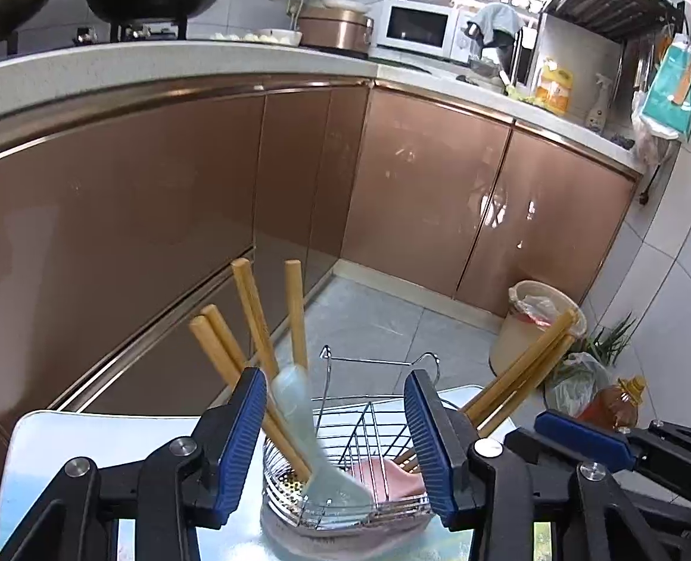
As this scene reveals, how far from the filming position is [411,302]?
4.518 ft

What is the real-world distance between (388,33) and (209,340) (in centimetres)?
165.3

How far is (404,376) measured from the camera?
1.07 meters

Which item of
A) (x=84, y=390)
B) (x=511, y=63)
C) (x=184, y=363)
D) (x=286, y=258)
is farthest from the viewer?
(x=511, y=63)

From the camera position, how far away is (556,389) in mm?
997

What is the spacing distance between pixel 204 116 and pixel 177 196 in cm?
11.7

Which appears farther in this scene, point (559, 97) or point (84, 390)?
point (559, 97)

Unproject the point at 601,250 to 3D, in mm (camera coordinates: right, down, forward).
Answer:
(841, -97, 992)

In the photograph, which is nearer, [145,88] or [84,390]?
[145,88]

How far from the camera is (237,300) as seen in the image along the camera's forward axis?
0.73 meters

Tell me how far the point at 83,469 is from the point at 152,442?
1.001ft

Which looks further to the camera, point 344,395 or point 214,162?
point 344,395

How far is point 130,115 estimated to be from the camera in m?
0.32

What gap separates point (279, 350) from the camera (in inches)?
41.90

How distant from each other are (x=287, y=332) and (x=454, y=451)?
3.496 feet

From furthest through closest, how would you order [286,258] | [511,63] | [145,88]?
1. [511,63]
2. [286,258]
3. [145,88]

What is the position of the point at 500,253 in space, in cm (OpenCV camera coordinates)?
(51.6, -8.9, 114.4)

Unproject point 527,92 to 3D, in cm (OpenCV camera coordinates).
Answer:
(78.1, -79.9, 127.9)

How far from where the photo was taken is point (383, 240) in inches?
50.70

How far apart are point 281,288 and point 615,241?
104.7 centimetres

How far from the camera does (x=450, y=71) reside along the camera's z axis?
1349 millimetres

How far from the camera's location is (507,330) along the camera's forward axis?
1.06 meters

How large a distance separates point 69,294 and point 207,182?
264mm
